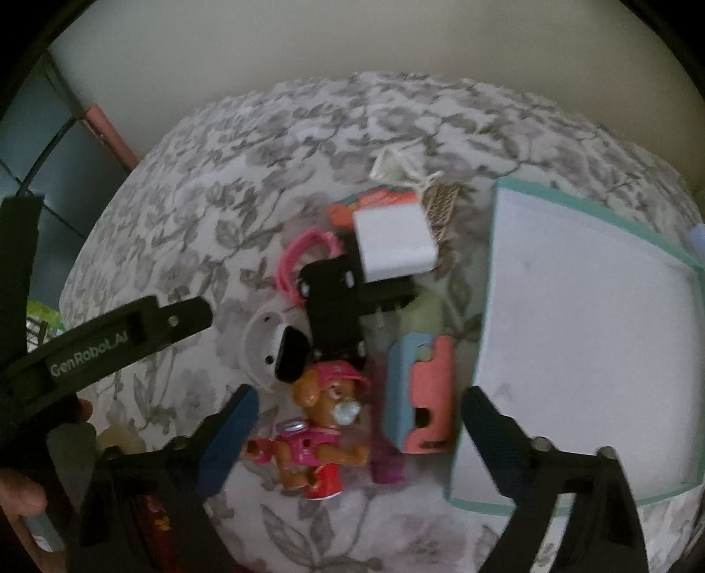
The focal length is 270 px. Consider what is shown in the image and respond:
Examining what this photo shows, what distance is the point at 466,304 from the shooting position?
0.18 metres

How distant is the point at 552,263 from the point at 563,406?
108mm

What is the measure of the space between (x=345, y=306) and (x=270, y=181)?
0.665 feet

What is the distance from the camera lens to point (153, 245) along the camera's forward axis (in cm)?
29.1

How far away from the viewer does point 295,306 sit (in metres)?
0.21

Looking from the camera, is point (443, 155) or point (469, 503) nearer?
point (469, 503)

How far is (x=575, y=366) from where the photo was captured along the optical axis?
141 millimetres

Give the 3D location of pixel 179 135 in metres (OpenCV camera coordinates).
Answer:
(-0.448, -0.442, 0.466)

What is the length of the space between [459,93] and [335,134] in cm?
20.6

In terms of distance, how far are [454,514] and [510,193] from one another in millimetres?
241

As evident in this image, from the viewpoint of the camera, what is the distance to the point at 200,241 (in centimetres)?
26.3

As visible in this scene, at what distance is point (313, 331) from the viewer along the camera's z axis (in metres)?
0.17

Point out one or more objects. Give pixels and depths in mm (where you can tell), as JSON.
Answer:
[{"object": "white cube", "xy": [395, 240], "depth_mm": 146}, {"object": "big tray", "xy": [591, 335]}, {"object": "flowery bed cover", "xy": [212, 212], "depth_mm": 279}, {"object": "toy dog", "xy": [324, 423], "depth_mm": 135}, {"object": "black toy car", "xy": [335, 304], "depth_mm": 164}, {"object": "pink band", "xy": [304, 260]}]

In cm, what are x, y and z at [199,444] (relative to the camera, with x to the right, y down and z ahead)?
(-4.8, 4.1, 6.5)

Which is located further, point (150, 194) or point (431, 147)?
point (150, 194)

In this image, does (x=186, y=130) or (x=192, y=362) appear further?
(x=186, y=130)

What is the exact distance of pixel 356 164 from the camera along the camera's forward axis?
0.834 feet

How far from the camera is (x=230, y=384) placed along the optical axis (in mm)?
192
